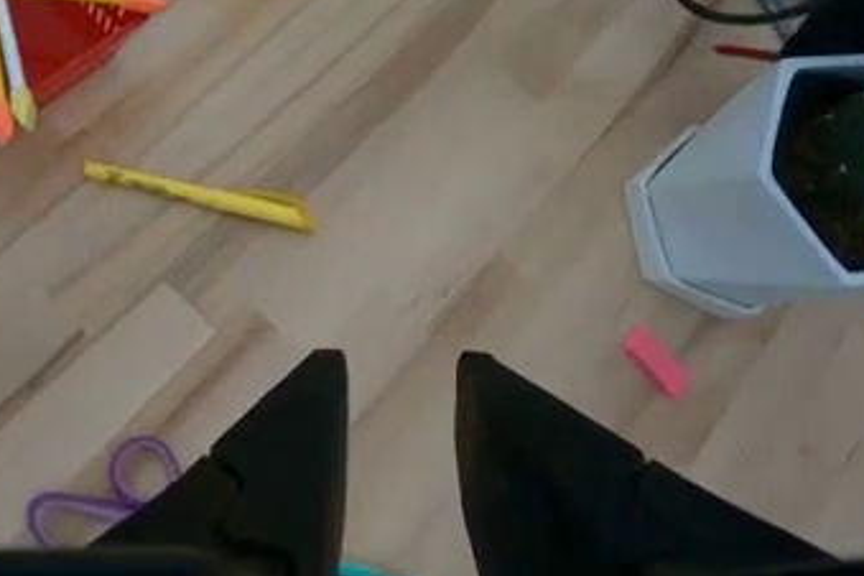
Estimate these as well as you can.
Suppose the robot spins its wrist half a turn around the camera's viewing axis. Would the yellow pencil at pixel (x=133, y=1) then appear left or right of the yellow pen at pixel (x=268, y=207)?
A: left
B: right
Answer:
B: right
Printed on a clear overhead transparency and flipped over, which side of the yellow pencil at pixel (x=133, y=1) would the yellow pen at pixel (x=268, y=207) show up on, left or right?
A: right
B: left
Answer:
B: left
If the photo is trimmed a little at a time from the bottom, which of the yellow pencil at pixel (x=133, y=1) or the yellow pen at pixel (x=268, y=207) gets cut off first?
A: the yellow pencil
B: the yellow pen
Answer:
B: the yellow pen
